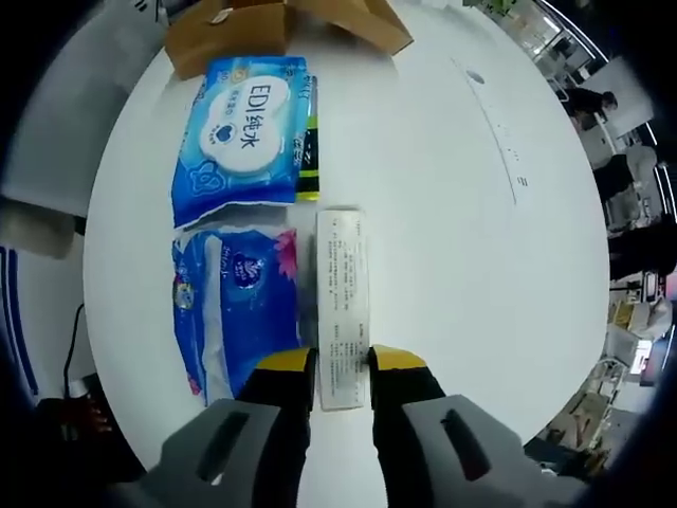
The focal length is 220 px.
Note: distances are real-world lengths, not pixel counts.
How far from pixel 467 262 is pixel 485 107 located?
25.6cm

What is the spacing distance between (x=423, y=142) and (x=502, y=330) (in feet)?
0.749

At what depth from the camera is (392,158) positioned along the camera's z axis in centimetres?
19.7

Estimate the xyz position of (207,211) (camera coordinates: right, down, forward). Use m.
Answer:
(-0.091, -0.027, 0.134)

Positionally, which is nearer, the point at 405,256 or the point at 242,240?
the point at 242,240

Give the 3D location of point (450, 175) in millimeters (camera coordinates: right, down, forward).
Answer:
(116, -79, 204)

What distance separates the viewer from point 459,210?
200 mm

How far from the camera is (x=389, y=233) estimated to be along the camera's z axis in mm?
187

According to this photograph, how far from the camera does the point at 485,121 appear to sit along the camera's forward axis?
0.752 ft

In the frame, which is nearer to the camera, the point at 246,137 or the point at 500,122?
the point at 246,137

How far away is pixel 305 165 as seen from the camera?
0.602ft

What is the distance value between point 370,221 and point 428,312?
0.315 feet

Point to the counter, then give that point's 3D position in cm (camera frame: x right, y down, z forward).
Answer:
[455, 212], at (11.5, -3.8, 19.9)

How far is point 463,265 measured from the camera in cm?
19.3

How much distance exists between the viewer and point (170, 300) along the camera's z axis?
154 millimetres

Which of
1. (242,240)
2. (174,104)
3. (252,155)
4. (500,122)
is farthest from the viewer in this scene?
(500,122)

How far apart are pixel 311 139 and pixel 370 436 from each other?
0.954 feet

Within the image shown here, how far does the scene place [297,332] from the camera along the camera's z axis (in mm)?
123
